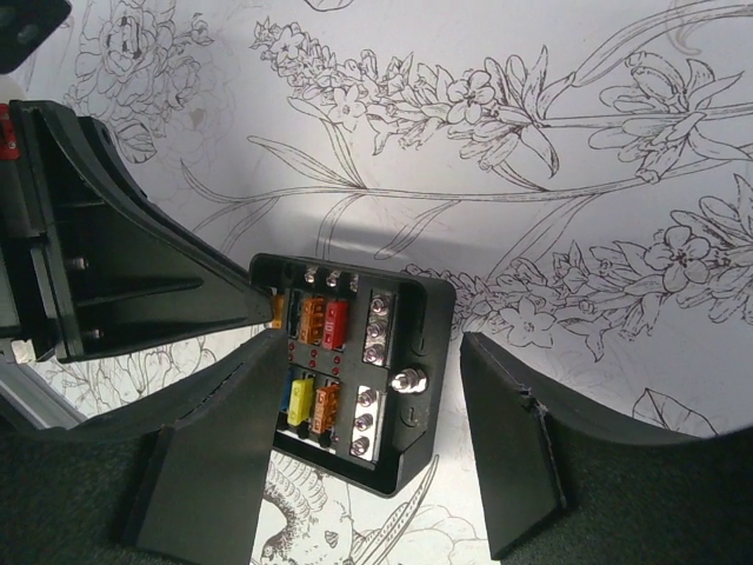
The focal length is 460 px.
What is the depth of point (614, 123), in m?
0.167
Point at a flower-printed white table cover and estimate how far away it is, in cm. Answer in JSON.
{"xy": [537, 153], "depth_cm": 18.0}
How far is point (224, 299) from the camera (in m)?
0.209
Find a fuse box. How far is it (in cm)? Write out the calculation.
Location: (367, 330)
Endpoints: (324, 469), (355, 267)
Apparent size = √((355 - 324)² + (469 - 267)²) = 204 px
True size ≈ 8.5 cm
Depth = focal length · true size / apparent size = 460 · 8.5 / 204 = 19.2 cm
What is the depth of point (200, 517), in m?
0.078
